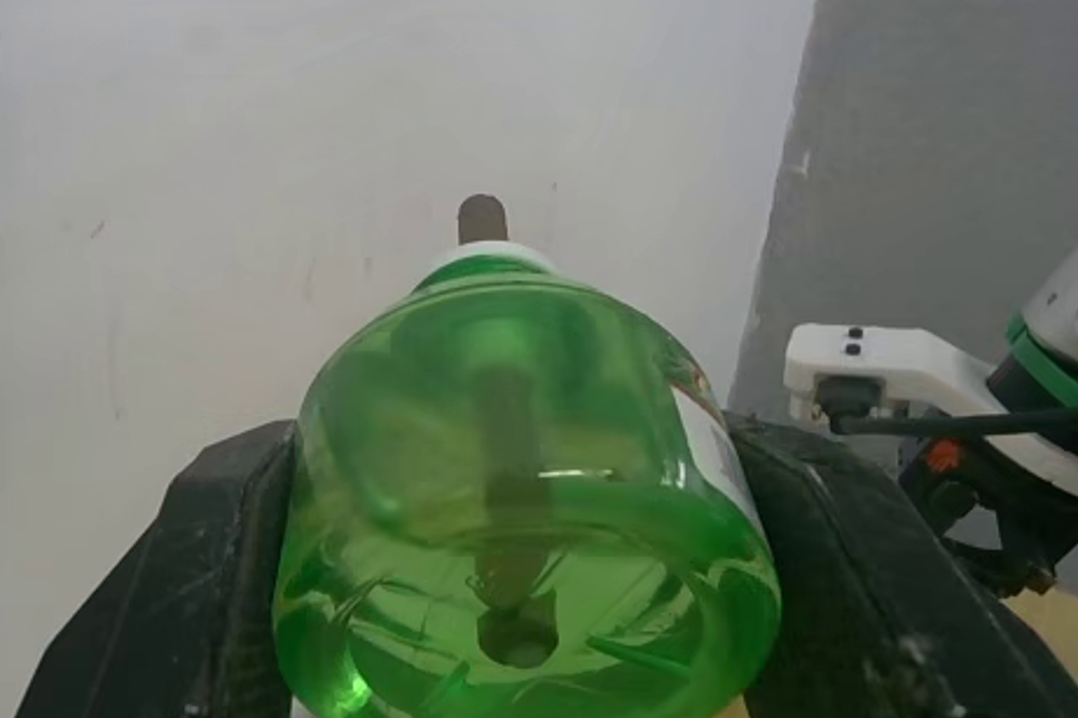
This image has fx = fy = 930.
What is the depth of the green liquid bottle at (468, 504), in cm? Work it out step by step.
Physical size: about 3.9 cm
Opposite edges: (296, 481), (766, 546)
Size in the image = sqrt((766 - 296)^2 + (546 - 481)^2) = 474 px
Depth = focal length * physical size / size in the image = 930 * 3.9 / 474 = 7.7 cm
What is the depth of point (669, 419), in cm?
7.7
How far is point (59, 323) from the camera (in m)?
0.229
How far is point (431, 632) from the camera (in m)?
0.076
